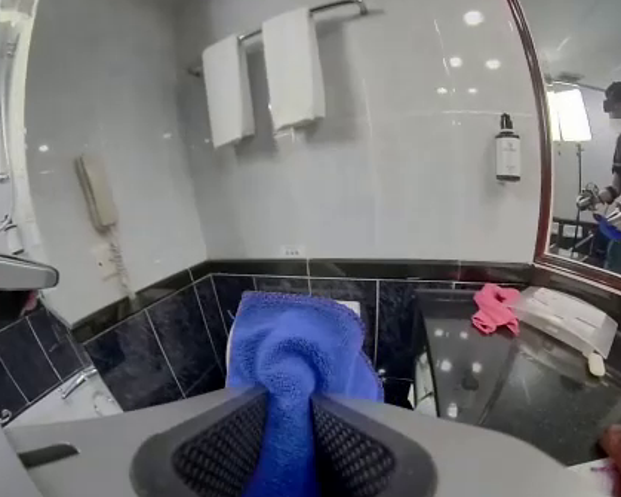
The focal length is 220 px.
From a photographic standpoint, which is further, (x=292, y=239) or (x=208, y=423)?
(x=292, y=239)

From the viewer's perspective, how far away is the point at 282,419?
88mm

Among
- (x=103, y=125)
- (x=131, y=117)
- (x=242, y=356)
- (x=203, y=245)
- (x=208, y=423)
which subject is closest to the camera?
(x=208, y=423)

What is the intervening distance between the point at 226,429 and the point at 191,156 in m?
0.95

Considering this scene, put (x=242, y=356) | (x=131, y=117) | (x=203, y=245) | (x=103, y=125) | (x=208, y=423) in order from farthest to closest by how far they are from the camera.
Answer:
(x=203, y=245) → (x=131, y=117) → (x=103, y=125) → (x=242, y=356) → (x=208, y=423)

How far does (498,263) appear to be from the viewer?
1.813ft

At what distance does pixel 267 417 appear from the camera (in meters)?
0.09

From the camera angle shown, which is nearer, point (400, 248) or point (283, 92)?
point (283, 92)

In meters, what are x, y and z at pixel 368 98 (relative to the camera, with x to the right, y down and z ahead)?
(0.162, -0.412, 0.563)

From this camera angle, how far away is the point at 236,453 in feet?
0.22

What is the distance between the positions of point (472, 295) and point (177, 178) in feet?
3.49

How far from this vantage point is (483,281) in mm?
578

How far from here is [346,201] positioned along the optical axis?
659mm

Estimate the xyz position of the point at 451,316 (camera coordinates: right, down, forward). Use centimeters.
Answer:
(35.2, 16.1, 49.7)

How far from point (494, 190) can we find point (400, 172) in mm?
260

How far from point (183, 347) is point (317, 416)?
87.3 cm

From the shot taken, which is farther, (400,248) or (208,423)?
(400,248)

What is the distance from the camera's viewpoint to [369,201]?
638mm

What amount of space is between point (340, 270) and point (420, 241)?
0.26 metres

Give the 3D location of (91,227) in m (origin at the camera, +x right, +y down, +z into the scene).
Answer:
(-0.598, -0.075, 0.459)

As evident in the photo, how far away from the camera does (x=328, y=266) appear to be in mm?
728

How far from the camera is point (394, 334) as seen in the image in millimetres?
713

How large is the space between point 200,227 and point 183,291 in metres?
0.27
